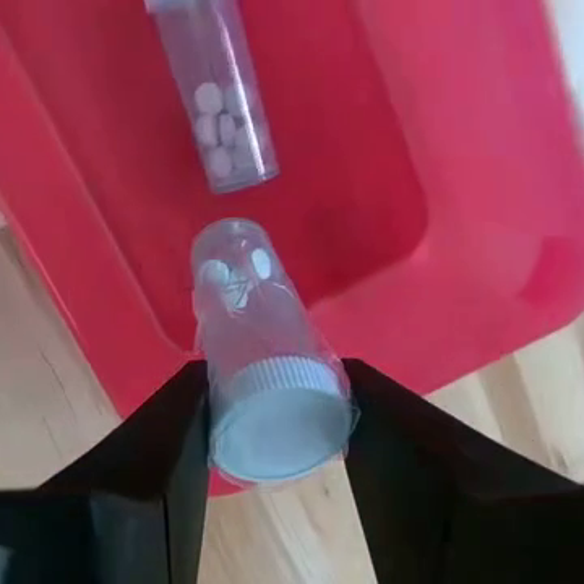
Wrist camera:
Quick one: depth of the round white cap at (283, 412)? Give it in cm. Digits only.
8.8
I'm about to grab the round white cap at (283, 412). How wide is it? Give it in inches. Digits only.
0.9
